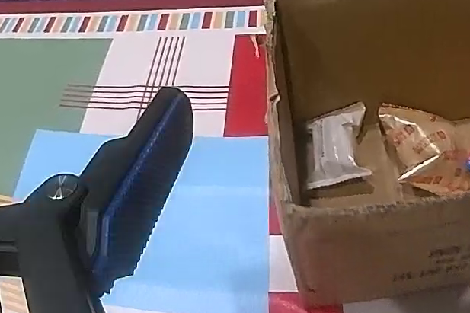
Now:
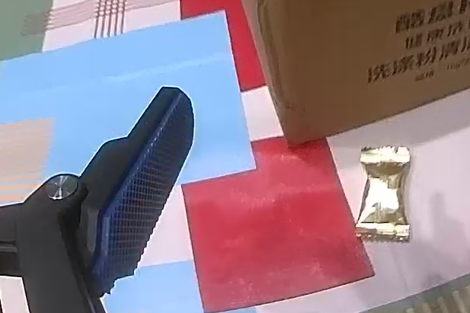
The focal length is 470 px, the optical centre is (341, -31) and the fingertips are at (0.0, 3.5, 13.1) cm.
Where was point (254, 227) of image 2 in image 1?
out of view
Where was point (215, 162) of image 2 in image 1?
[231, 303]
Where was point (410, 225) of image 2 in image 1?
out of view
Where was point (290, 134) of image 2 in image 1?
[307, 302]
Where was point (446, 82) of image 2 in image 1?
out of view
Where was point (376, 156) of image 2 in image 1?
out of view
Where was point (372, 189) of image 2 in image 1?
out of view
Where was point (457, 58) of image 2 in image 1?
out of view
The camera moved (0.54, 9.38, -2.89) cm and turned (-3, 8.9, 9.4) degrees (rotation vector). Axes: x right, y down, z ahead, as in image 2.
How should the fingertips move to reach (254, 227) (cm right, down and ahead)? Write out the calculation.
Same point in image 1: out of view, so can't triangulate
Estimated depth: about 23.8 cm
Right of the camera: about -5.1 cm
Down from the camera: about 14.8 cm
Offset = (right, down, depth) - fingertips = (-5.1, 14.8, 23.8) - (0.0, 3.5, 13.1) = (-5.1, 11.3, 10.7) cm
Between the fingers? no
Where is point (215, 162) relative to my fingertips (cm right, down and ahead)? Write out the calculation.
Same point in image 1: (231, 303)
Lens distortion: too large to triangulate
Estimated depth: about 27.2 cm
Right of the camera: about -8.0 cm
Down from the camera: about 12.2 cm
Offset = (right, down, depth) - fingertips = (-8.0, 12.2, 27.2) - (0.0, 3.5, 13.1) = (-8.0, 8.7, 14.1) cm
Between the fingers? no
